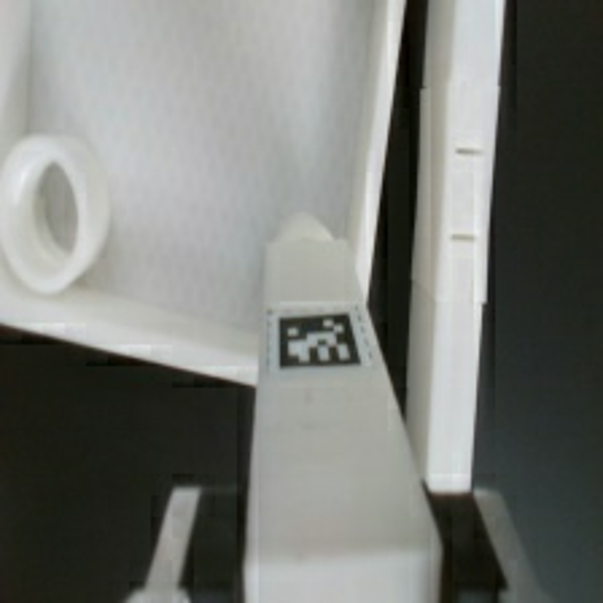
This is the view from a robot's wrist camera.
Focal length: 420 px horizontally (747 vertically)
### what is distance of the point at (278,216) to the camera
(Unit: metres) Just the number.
0.195

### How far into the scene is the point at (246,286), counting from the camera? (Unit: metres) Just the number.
0.197

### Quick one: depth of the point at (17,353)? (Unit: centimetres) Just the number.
19.2

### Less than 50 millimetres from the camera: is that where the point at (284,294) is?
no

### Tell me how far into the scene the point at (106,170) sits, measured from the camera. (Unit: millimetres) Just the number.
185

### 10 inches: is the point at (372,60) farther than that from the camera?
no

